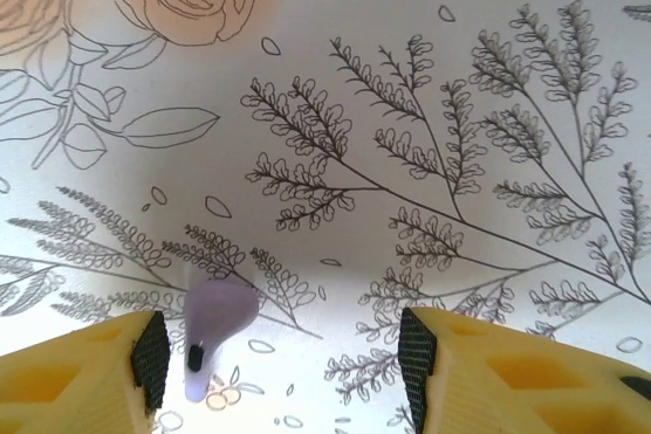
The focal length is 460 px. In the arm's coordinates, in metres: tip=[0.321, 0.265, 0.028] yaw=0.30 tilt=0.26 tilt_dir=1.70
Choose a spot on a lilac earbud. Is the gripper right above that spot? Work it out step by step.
Lilac earbud: at (220, 308)
Where the gripper would land: (281, 296)
Error right in the image ~ -0.014 m
Error up in the image ~ -0.002 m
Image right, in the arm's axes = (cos(yaw), sin(yaw)) = (cos(0.30), sin(0.30)) = (0.955, 0.296)
Image up, in the arm's axes = (-sin(yaw), cos(yaw)) = (-0.296, 0.955)
Move = error right * image right + error up * image up = -0.014 * (0.955, 0.296) + (-0.002) * (-0.296, 0.955) = (-0.013, -0.006) m
Goal = tip + move = (0.321, 0.265) + (-0.013, -0.006) = (0.308, 0.259) m
Distance to move = sqrt((-0.013)**2 + (-0.006)**2) = 0.014 m
Lined up (within 0.02 m)? 0.014 < 0.02, so yes
